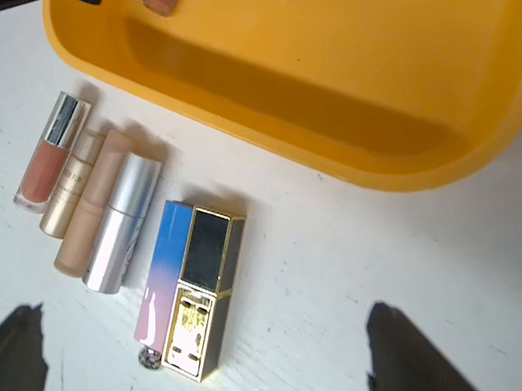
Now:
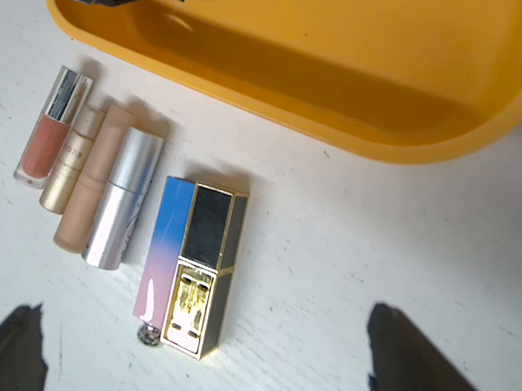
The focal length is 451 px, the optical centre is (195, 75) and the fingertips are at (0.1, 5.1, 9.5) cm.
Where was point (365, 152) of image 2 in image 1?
[356, 179]
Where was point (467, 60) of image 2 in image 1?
[454, 86]
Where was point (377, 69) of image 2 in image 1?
[369, 94]
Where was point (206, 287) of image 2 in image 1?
[205, 309]
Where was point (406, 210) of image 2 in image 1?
[398, 233]
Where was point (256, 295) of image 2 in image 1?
[254, 316]
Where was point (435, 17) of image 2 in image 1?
[422, 44]
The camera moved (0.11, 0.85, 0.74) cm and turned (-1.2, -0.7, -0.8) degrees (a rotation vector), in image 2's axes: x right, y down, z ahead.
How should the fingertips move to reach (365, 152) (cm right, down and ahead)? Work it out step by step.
In image 1: (356, 179)
Lens distortion: small, but non-square pixels can throw off triangulation
Depth ≈ 16.2 cm
Right of the camera ≈ 6.1 cm
Down from the camera ≈ 2.6 cm
From the fingertips = (right, down, depth) - fingertips = (6.1, 2.6, 16.2) - (0.1, 5.1, 9.5) = (6.0, -2.5, 6.7) cm
Between the fingers? no
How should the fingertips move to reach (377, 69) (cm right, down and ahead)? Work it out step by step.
In image 1: (369, 94)
Lens distortion: small, but non-square pixels can throw off triangulation
Depth ≈ 22.7 cm
Right of the camera = (x - centre x) × depth / focal length = (377 - 195) × 22.7 / 451 = 9.2 cm
Down from the camera = (y - centre y) × depth / focal length = (69 - 75) × 22.7 / 451 = -0.3 cm
From the fingertips = (right, down, depth) - fingertips = (9.2, -0.3, 22.7) - (0.1, 5.1, 9.5) = (9.1, -5.4, 13.2) cm
Between the fingers? no
